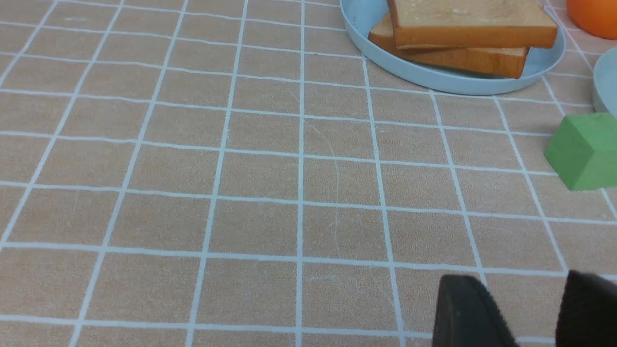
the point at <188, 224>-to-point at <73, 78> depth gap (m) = 0.076
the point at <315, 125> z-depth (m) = 0.356
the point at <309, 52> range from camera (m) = 0.418
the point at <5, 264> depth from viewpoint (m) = 0.257
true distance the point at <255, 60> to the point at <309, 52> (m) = 0.045
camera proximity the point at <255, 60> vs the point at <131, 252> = point at <131, 252>
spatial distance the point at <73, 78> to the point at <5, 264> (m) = 0.151
